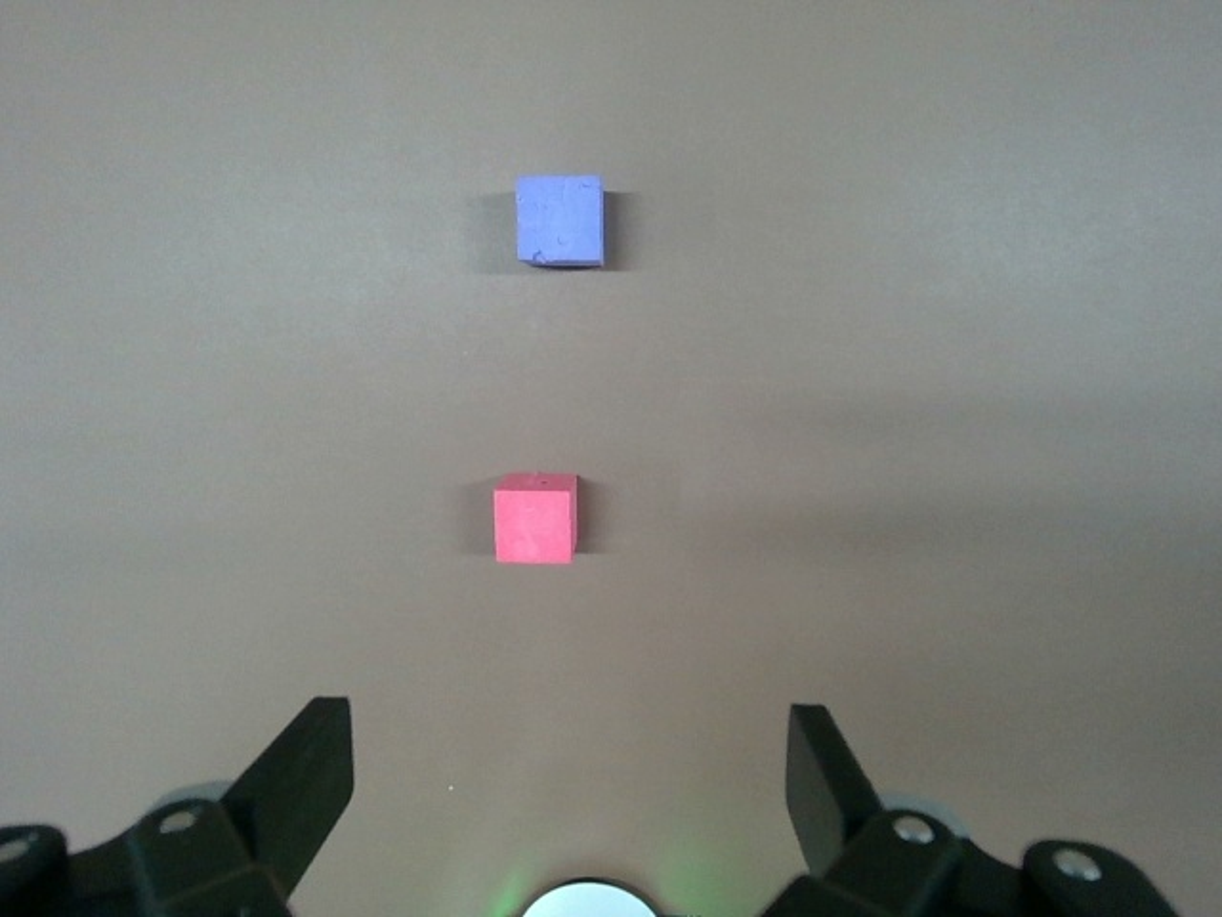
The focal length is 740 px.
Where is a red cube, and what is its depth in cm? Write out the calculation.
Position in the image: (537, 520)
Endpoints: (535, 474), (535, 564)
Size in pixels = 564 - 474 = 90 px
Real size ≈ 7.2 cm
Distance = focal length * real size / size in pixels = 740 * 7.2 / 90 = 59.2 cm
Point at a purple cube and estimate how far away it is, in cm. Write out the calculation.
Position in the image: (560, 218)
Endpoints: (560, 176), (560, 268)
Size in pixels = 268 - 176 = 92 px
Real size ≈ 6.4 cm
Distance = focal length * real size / size in pixels = 740 * 6.4 / 92 = 51.5 cm
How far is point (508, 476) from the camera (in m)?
0.625
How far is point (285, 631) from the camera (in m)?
0.665
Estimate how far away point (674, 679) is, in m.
0.664
